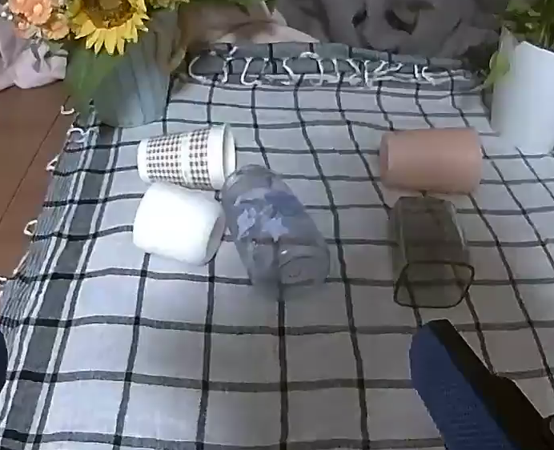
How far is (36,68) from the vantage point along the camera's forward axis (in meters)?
0.69

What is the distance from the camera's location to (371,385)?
36.0cm

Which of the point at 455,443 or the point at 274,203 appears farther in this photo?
the point at 274,203

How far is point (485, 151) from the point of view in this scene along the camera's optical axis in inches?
23.84

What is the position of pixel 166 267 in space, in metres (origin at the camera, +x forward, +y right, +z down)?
(0.434, -0.099, 0.039)

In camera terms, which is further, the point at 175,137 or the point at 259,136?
the point at 259,136

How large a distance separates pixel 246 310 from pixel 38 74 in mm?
545

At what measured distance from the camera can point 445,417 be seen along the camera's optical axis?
3.75 inches

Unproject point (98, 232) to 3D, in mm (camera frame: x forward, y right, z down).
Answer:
(457, -173, 9)

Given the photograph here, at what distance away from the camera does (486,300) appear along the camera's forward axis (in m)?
0.43

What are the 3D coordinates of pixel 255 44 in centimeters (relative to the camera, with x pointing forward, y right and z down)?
(69.4, -2.7, -26.6)

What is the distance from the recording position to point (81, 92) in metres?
0.47

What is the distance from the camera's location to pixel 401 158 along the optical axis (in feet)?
1.66

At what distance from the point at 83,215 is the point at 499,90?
1.796ft

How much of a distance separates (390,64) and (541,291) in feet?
1.39

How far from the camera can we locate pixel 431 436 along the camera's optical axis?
32.8cm

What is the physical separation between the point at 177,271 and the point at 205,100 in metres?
0.31

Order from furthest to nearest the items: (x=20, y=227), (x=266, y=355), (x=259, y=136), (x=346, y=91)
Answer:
(x=346, y=91) → (x=259, y=136) → (x=20, y=227) → (x=266, y=355)

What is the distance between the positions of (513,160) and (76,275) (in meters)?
0.54

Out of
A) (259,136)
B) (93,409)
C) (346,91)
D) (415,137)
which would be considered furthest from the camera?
(346,91)

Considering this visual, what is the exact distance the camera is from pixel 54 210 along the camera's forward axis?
1.558ft

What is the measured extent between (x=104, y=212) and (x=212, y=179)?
4.58 inches

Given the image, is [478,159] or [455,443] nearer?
[455,443]
